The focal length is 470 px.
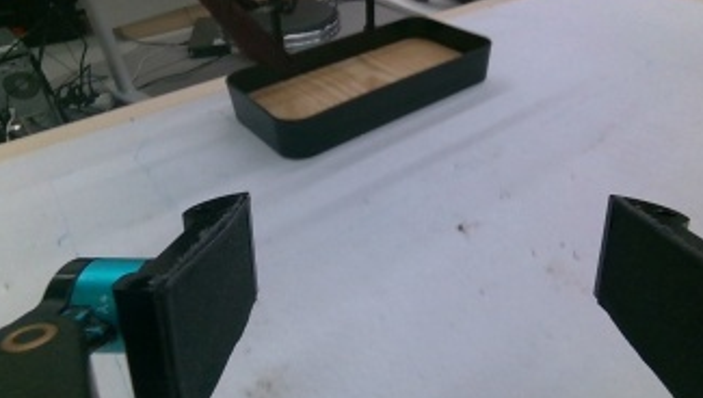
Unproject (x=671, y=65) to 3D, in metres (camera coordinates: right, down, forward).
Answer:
(0.279, -0.116, 0.390)

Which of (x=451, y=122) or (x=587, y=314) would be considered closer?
(x=587, y=314)

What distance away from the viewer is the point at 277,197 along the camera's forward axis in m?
0.283

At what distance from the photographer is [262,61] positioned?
14.59 inches

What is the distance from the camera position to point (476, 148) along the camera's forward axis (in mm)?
310

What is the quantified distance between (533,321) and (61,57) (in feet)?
8.643

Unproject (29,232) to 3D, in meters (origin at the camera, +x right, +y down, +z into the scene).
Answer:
(-0.181, 0.019, 0.274)

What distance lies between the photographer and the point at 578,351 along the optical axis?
190 mm

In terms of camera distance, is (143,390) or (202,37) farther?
(202,37)

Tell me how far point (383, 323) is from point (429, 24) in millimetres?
311

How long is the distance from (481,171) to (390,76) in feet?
0.440

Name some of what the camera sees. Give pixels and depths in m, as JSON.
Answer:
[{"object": "tray", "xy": [353, 117], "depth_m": 0.319}]

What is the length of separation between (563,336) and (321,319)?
10.6 centimetres

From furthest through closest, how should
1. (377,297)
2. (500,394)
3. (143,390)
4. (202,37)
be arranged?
(202,37), (377,297), (500,394), (143,390)

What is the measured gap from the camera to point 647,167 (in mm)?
282

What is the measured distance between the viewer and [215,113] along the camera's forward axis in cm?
37.1

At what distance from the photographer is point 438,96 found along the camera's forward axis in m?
0.360

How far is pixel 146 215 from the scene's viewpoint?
0.280m
